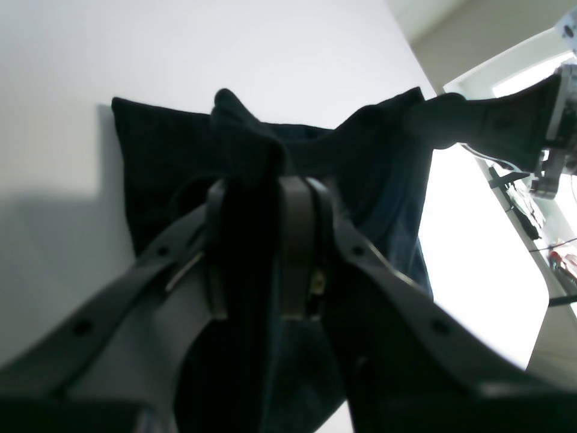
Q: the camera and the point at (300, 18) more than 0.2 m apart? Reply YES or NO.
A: YES.
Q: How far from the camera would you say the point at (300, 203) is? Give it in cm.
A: 9.5 cm or so.
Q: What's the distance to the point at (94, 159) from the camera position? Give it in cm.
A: Roughly 20.8 cm from the viewpoint.
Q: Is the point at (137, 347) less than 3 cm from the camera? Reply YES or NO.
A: NO.
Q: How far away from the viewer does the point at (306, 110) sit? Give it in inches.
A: The point at (306, 110) sits about 14.1 in away.
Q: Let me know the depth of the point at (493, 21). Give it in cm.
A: Somewhere near 139.9 cm.
